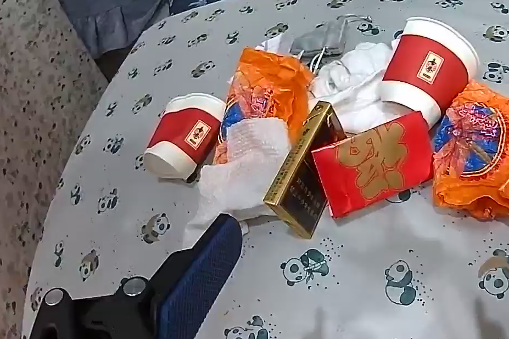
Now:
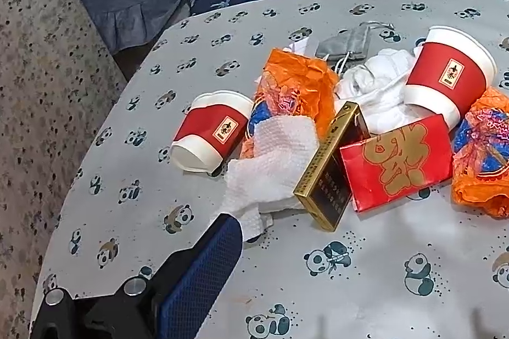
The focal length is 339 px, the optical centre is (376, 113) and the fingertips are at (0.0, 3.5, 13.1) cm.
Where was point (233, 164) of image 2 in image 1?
[206, 171]
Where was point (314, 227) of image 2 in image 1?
[291, 235]
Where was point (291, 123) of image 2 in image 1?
[263, 125]
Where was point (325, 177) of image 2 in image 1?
[297, 183]
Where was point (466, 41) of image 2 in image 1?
[446, 32]
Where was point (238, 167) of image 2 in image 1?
[211, 173]
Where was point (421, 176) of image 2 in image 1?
[401, 178]
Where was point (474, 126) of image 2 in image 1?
[456, 123]
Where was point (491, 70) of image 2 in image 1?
[473, 62]
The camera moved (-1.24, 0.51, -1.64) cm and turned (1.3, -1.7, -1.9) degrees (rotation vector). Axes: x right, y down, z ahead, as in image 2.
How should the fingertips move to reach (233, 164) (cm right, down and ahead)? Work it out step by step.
Same point in image 1: (206, 171)
Lens distortion: too large to triangulate
Estimated depth ≈ 28.2 cm
Right of the camera ≈ -12.8 cm
Down from the camera ≈ 4.6 cm
Offset = (right, down, depth) − fingertips = (-12.8, 4.6, 28.2) − (0.0, 3.5, 13.1) = (-12.8, 1.1, 15.1) cm
Is that point where the fingertips would close? no
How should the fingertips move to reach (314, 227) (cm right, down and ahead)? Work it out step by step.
Same point in image 1: (291, 235)
Lens distortion: too large to triangulate
Estimated depth ≈ 26.6 cm
Right of the camera ≈ -5.1 cm
Down from the camera ≈ 9.5 cm
Offset = (right, down, depth) − fingertips = (-5.1, 9.5, 26.6) − (0.0, 3.5, 13.1) = (-5.1, 6.0, 13.5) cm
Is that point where the fingertips would close? no
